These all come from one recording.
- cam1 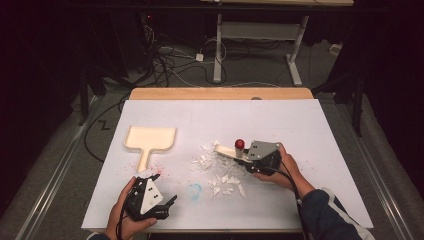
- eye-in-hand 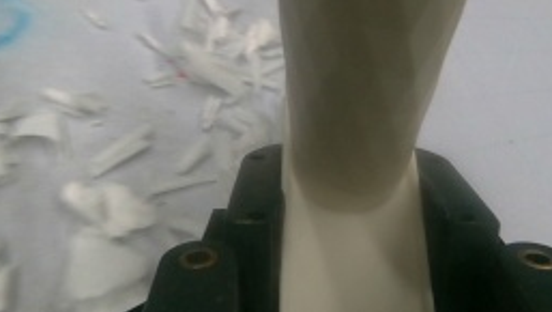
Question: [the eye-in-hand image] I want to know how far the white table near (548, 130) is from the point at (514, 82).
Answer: 1.4in

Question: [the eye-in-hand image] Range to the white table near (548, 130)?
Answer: 10.1in

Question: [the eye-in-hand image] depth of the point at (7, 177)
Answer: 6.0in

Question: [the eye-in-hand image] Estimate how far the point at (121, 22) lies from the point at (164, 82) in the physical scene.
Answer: 1.4in

